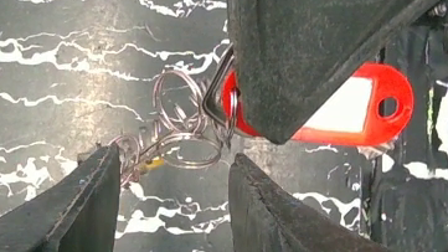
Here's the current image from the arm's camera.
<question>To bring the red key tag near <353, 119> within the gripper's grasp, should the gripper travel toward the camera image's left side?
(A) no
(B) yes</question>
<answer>(A)</answer>
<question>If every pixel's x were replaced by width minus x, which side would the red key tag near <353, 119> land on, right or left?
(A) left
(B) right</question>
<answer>(A)</answer>
